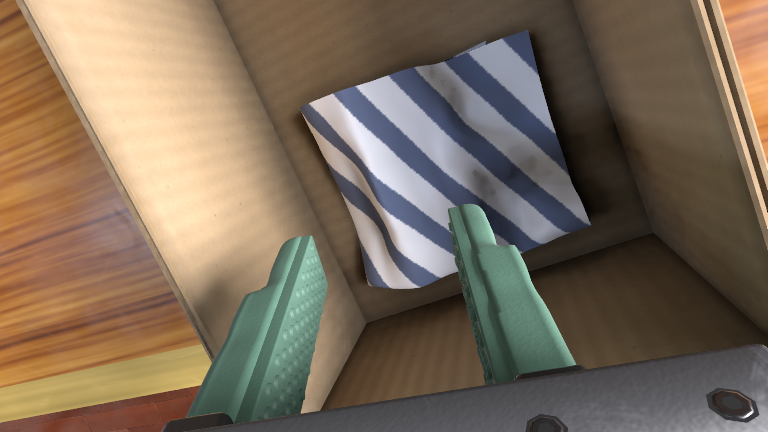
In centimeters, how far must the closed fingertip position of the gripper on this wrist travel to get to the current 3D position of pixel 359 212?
10.3

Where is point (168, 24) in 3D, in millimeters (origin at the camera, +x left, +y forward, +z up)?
(94, 203, 84)

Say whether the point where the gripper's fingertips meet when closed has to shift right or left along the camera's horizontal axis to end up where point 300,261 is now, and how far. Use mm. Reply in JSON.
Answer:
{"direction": "left", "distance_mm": 25}

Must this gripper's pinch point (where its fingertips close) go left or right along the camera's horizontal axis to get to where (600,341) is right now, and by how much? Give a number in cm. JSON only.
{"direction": "right", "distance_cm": 7.7}

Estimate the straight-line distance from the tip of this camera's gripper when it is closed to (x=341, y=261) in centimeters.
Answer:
12.4

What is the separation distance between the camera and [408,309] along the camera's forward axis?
10.70 inches

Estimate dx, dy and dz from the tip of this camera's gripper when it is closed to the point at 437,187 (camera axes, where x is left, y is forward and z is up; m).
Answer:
(-0.026, 0.078, 0.024)

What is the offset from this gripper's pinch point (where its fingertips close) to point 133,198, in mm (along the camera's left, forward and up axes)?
(83, 1, 16)

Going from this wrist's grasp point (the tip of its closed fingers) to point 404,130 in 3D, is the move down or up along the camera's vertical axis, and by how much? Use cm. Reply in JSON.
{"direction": "up", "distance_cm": 5.2}

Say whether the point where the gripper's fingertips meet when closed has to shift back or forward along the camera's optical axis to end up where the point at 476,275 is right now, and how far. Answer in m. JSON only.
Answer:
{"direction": "back", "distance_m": 0.043}

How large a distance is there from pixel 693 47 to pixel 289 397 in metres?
0.12

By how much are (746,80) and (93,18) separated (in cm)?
26.9

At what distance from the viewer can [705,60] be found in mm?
109

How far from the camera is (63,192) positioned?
30.9 cm

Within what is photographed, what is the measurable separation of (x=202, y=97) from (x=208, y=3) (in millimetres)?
68

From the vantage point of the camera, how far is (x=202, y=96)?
20.8 cm

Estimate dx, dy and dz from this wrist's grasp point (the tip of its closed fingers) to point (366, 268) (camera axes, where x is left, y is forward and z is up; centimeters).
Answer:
(1.0, 10.2, -1.8)

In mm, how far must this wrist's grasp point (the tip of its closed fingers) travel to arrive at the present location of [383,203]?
79

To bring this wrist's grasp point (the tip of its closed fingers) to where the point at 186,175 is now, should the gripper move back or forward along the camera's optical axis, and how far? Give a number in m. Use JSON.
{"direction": "forward", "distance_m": 0.027}

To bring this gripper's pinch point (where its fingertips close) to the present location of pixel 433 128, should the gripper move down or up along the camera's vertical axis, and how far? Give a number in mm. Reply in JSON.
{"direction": "up", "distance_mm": 51}
